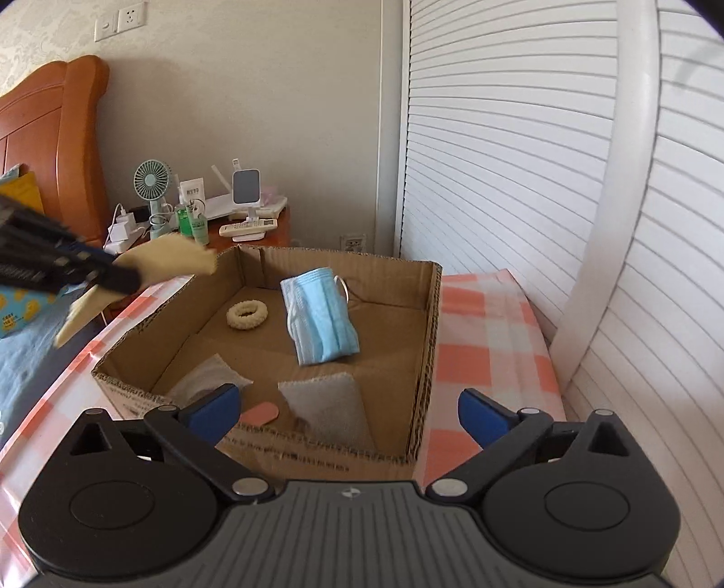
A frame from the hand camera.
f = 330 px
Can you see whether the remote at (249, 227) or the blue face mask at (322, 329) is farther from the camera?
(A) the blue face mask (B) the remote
B

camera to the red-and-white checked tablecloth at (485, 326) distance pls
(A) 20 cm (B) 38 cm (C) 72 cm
B

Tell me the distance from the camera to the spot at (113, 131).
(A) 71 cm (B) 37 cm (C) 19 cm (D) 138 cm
A

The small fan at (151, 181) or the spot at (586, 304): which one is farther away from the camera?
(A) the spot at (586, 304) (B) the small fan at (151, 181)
B

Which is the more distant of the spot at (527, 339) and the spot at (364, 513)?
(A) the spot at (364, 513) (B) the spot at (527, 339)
B

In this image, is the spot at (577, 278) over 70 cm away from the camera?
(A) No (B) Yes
A

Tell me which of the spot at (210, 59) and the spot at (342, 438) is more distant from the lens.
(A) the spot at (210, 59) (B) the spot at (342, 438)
A

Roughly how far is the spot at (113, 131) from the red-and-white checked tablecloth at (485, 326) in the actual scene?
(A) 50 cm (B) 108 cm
B

